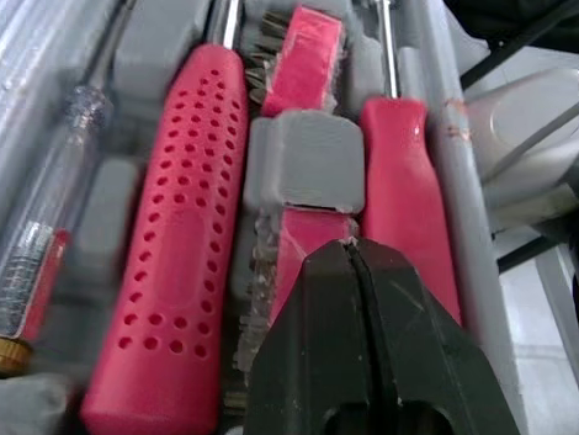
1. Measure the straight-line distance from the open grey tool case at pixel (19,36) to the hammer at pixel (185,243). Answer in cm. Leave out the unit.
6.8
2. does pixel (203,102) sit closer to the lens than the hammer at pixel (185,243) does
No.
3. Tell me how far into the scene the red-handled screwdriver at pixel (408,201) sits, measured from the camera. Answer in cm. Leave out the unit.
11.9
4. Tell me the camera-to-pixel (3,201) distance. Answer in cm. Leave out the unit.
9.6
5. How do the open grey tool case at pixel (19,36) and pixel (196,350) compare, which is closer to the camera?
pixel (196,350)
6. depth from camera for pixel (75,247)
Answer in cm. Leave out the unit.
9.9
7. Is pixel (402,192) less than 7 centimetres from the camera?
No.
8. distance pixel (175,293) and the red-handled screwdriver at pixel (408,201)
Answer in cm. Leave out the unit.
6.0
